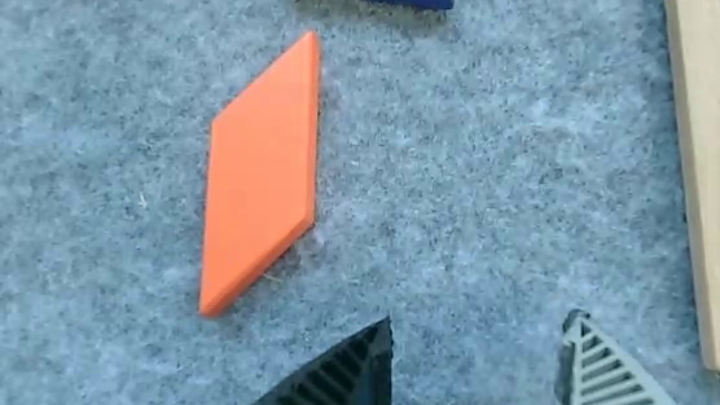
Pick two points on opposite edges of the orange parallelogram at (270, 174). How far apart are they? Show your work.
Physical span ≈ 2.6 cm
Endpoints: (209, 171), (315, 177)
Apparent span = √((315 − 209)² + (177 − 171)²) = 106 px
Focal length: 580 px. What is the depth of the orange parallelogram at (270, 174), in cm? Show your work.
Depth = focal length × physical span ÷ apparent span = 580 × 2.6 ÷ 106 = 14.2 cm
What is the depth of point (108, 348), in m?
0.146
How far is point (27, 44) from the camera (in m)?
0.164
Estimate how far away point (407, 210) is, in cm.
14.3
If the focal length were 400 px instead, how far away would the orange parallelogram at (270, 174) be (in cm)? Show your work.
Depth = focal length × physical span ÷ apparent span = 400 × 2.6 ÷ 106 = 9.8 cm
